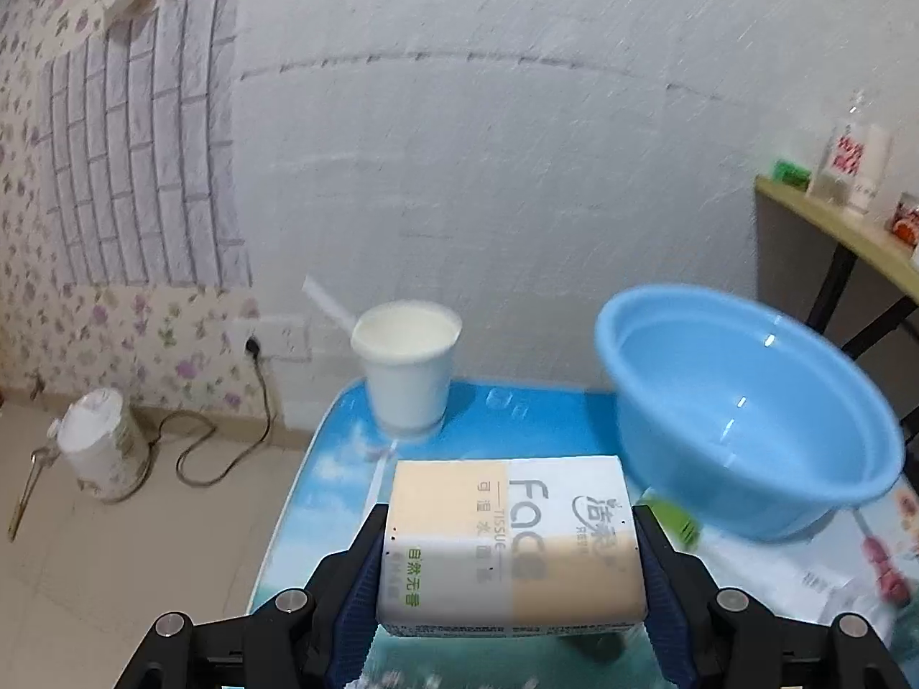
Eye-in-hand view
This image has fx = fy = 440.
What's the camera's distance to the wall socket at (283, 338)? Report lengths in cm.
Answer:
Around 80 cm.
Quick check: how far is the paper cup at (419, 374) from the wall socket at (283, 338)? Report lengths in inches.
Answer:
Around 26 in.
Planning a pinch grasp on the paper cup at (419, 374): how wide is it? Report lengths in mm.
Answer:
Around 61 mm.
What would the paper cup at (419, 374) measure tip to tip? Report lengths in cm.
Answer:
Around 10 cm.
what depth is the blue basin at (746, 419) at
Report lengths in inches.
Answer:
Around 15 in.
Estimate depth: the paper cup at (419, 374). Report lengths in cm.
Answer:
Around 28 cm.
